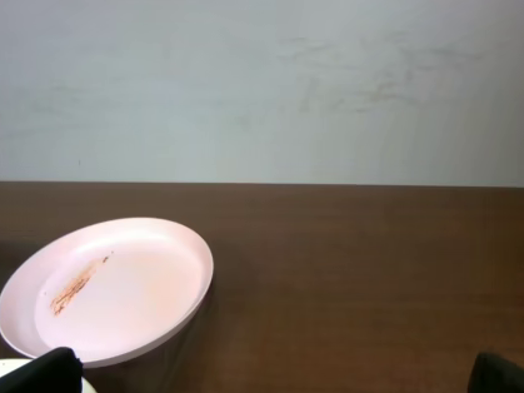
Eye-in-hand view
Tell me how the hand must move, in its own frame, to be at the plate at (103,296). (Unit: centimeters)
Measured from the fingertips in the gripper's frame, the plate at (103,296) lies 16.2 cm left, 15.3 cm down and 24.7 cm forward.
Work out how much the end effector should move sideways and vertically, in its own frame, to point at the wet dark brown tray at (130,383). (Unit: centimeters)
The in-plane displacement from the gripper axis to the wet dark brown tray at (130,383) amounts to 10.7 cm left and 16.5 cm down.
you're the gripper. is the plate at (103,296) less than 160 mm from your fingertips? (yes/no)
No.
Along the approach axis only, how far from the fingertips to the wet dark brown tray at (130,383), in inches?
The forward offset of the wet dark brown tray at (130,383) from the gripper's fingertips along the gripper's axis is 6.0 in.
